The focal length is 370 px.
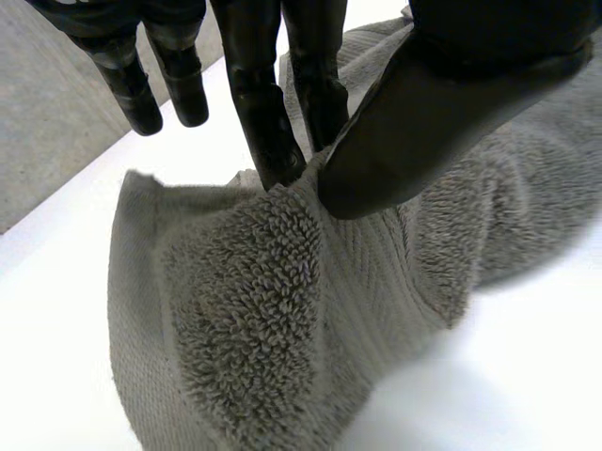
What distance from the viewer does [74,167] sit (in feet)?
1.982

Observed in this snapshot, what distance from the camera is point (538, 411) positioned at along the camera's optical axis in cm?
17.2

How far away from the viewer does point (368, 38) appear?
0.369 meters

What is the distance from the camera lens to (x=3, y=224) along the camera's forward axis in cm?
55.2

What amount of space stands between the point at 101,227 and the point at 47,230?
0.418 ft

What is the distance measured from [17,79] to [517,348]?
0.684 m

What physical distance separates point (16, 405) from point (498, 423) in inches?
12.85

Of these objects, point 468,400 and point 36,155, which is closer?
point 468,400

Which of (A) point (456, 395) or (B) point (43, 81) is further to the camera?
(B) point (43, 81)

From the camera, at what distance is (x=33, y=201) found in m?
0.572

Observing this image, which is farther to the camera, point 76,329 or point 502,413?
point 76,329

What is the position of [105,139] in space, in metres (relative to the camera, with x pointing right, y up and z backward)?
(-0.337, 0.153, -0.630)

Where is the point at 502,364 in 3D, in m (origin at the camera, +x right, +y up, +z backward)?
(0.104, -0.070, -0.189)

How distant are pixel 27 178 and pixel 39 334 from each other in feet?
1.147

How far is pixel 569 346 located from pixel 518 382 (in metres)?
0.032

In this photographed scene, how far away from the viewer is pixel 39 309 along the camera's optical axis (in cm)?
35.5

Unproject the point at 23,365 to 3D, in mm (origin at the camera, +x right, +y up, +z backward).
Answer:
(-231, -114, -304)

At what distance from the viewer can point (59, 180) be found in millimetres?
592

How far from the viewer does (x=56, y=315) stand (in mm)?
335

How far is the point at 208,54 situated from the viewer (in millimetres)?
731

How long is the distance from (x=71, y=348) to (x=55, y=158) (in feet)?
1.355

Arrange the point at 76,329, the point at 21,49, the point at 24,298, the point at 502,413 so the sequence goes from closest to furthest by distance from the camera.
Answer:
the point at 502,413, the point at 76,329, the point at 24,298, the point at 21,49

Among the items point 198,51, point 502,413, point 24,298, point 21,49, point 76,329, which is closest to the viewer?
point 502,413
